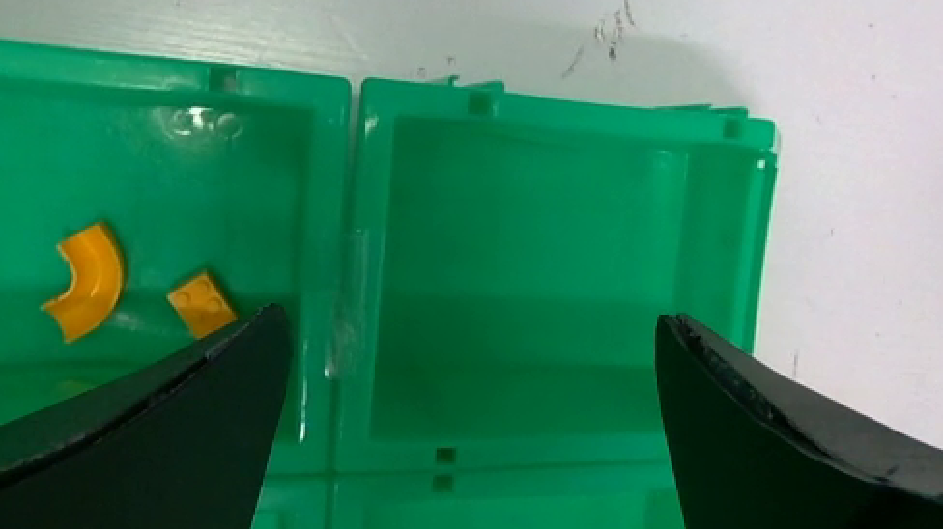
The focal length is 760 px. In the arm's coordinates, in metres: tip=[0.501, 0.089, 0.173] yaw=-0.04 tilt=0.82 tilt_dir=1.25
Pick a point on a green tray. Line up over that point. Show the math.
Green tray: at (348, 250)
Where the gripper would land: (374, 238)
Gap right in the picture ≈ -0.016 m
Gap up in the picture ≈ 0.005 m
Picture right, in the arm's axes = (cos(yaw), sin(yaw)) = (cos(-0.04), sin(-0.04)) = (0.999, -0.040)
Picture up, in the arm's axes = (-sin(yaw), cos(yaw)) = (0.040, 0.999)
Move = gap right × picture right + gap up × picture up = -0.016 × (0.999, -0.040) + 0.005 × (0.040, 0.999) = (-0.016, 0.006) m
New position = tip + move = (0.501, 0.089) + (-0.016, 0.006) = (0.485, 0.095) m
Distance to move = √((-0.016)² + 0.006²) = 0.017 m
Lined up to begin with (within 0.02 m)? 0.017 < 0.02, so yes
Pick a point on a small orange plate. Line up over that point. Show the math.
Small orange plate: at (200, 302)
Where the gripper would land: (374, 238)
Gap right in the picture ≈ -0.065 m
Gap up in the picture ≈ -0.022 m
Picture right, in the arm's axes = (cos(yaw), sin(yaw)) = (cos(-0.04), sin(-0.04)) = (0.999, -0.040)
Picture up, in the arm's axes = (-sin(yaw), cos(yaw)) = (0.040, 0.999)
Move = gap right × picture right + gap up × picture up = -0.065 × (0.999, -0.040) + (-0.022) × (0.040, 0.999) = (-0.066, -0.019) m
New position = tip + move = (0.501, 0.089) + (-0.066, -0.019) = (0.435, 0.070) m
Distance to move = √((-0.066)² + (-0.019)²) = 0.069 m
Lined up to begin with (within 0.02 m)? 0.069 ≥ 0.02, so no
